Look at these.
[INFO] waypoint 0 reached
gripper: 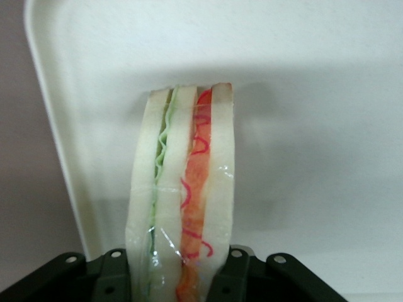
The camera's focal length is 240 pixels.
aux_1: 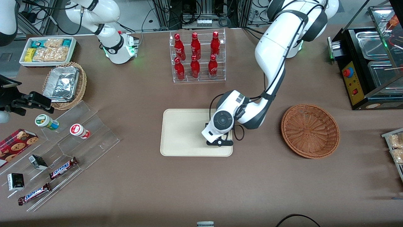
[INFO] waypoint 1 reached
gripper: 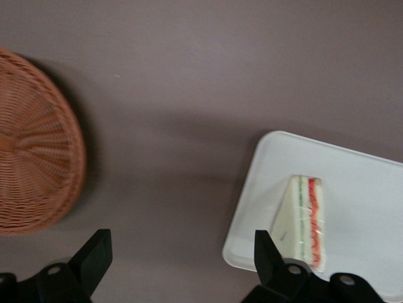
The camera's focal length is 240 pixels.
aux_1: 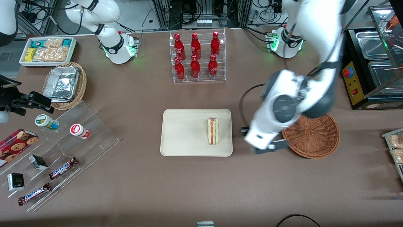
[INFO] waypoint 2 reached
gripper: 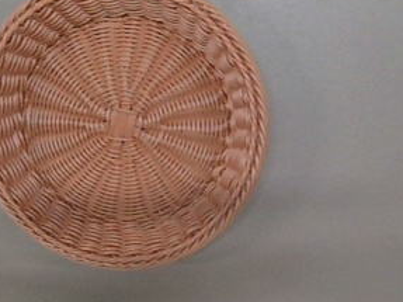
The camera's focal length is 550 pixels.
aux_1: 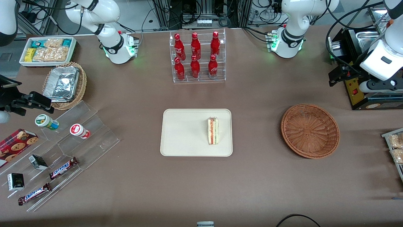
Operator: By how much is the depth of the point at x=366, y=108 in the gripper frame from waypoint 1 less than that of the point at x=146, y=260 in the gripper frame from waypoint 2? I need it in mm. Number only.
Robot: 179
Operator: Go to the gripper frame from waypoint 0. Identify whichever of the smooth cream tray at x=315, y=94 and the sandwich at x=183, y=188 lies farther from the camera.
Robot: smooth cream tray
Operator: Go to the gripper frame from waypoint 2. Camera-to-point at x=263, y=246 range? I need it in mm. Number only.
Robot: 612
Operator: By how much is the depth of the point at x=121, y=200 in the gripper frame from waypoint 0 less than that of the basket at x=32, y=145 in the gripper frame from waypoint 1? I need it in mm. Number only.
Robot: 214
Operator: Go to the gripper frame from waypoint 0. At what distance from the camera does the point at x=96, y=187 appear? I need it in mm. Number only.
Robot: 174
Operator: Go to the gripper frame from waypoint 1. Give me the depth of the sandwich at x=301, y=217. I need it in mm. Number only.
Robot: 370
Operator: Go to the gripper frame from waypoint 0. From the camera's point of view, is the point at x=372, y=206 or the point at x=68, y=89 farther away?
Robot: point at x=372, y=206
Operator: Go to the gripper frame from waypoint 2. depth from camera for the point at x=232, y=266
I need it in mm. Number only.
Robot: 616
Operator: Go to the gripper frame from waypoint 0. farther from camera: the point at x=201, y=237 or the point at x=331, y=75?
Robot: point at x=331, y=75
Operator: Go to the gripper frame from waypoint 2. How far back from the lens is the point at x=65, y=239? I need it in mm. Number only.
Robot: 566
